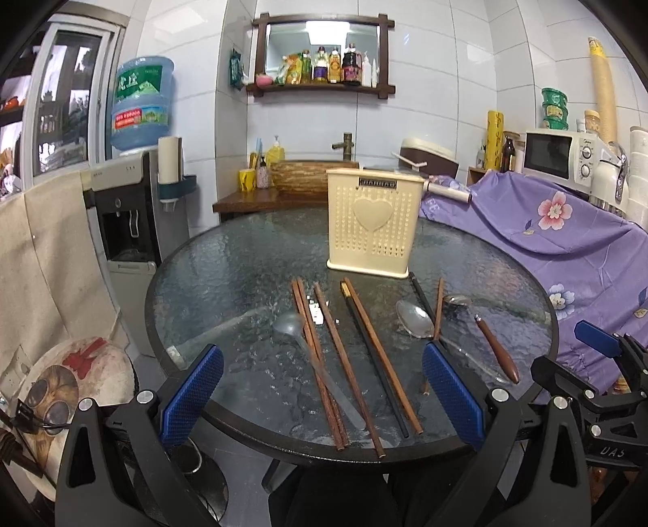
### What's the actual width across the cream perforated utensil holder seen at column 372, row 205?
A. 5 inches B. 3 inches
A.

### Report the depth value at the cream perforated utensil holder seen at column 372, row 205.
A. 6 inches B. 3 inches C. 13 inches
C.

### what depth is the black chopstick seen at column 374, row 357 at
A. 5 inches B. 9 inches
B.

